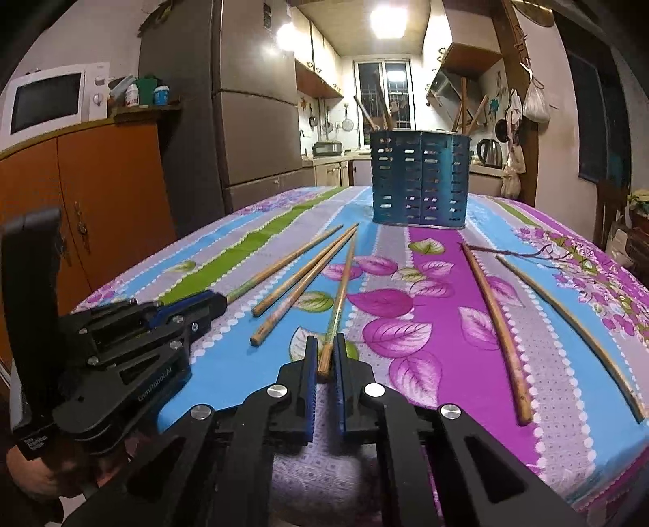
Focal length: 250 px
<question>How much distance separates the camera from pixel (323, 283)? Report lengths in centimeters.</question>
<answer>21 cm</answer>
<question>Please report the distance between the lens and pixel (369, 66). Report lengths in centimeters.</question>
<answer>249 cm</answer>
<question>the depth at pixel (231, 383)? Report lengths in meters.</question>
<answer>0.12 m</answer>
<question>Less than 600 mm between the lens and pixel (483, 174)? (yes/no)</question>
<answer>No</answer>
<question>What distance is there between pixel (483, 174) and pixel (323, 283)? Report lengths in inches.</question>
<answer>62 in</answer>
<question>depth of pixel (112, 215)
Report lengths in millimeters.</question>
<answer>548 mm</answer>
